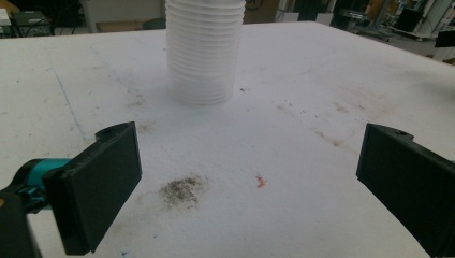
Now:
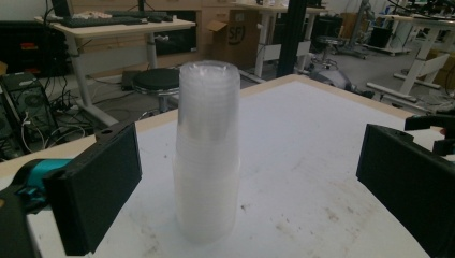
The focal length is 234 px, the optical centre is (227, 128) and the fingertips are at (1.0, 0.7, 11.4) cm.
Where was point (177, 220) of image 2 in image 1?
[168, 89]
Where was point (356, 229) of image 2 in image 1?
[367, 120]
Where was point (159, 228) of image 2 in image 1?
[147, 91]
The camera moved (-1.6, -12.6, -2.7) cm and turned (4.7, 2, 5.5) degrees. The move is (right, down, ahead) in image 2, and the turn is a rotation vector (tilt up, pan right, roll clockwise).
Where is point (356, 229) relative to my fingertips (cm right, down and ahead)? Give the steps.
In image 1: (367, 120)
Lens distortion: small
Corrected for the turn = (367, 120) rotated by (-4.7, -2, -5.5) degrees = (355, 126)
Disparity in y = 126 - 229 = -103 px
Pixels from centre = 126 - 128 = -2 px
Depth = (focal length × move down - pixels from centre × move ahead) / disparity = (234 × (-12.6) - (-2) × (-2.7)) / (-103) = (-2948.4 - 5.4) / (-103) = -2953.8 / (-103) = 28.7 cm
Right of the camera ≈ 16.0 cm
Down from the camera ≈ 12.5 cm
Offset = (right, down, depth) - fingertips = (16.0, 12.5, 28.7) - (1.0, 0.7, 11.4) = (15.0, 11.8, 17.3) cm
Would the fingertips close on that exact spot? no
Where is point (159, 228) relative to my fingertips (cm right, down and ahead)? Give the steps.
In image 1: (147, 91)
Lens distortion: small
Corrected for the turn = (147, 91) rotated by (-4.7, -2, -5.5) degrees = (136, 118)
Disparity in y = 118 - 228 = -110 px
Pixels from centre = 118 - 128 = -10 px
Depth = (focal length × move down - pixels from centre × move ahead) / disparity = (234 × (-12.6) - (-10) × (-2.7)) / (-110) = (-2948.4 - 27) / (-110) = -2975.4 / (-110) = 27.0 cm
Right of the camera = (x - centre x) × depth / focal length = (159 - 227) × 27.0 / 234 = -7.8 cm
Down from the camera = (y - centre y) × depth / focal length = (228 - 128) × 27.0 / 234 = 11.5 cm
Offset = (right, down, depth) - fingertips = (-7.8, 11.5, 27.0) - (1.0, 0.7, 11.4) = (-8.8, 10.8, 15.6) cm
Would the fingertips close on that exact spot? no
